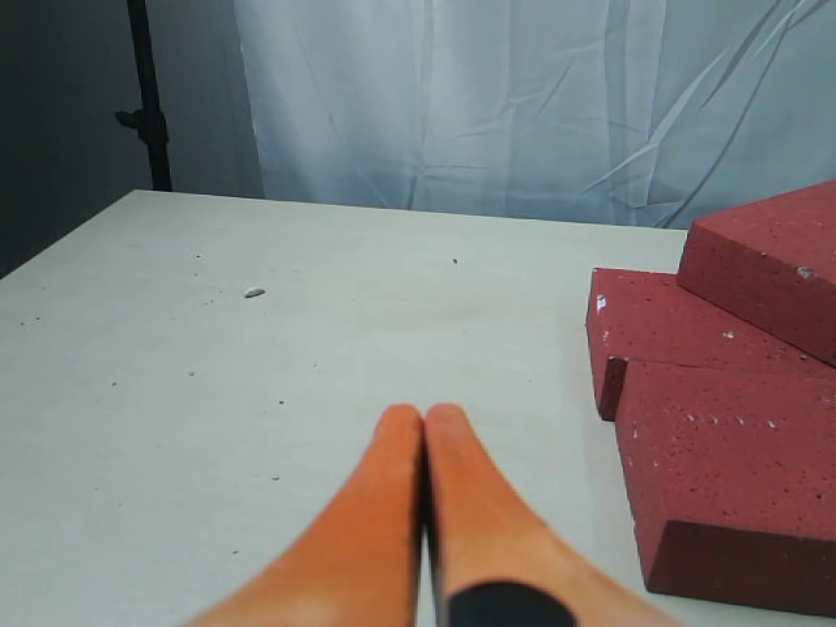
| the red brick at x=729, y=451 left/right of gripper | Right. |
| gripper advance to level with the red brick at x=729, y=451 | 6.6in. |
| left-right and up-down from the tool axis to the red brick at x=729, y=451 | 5.9in to the right, 4.5in down. |
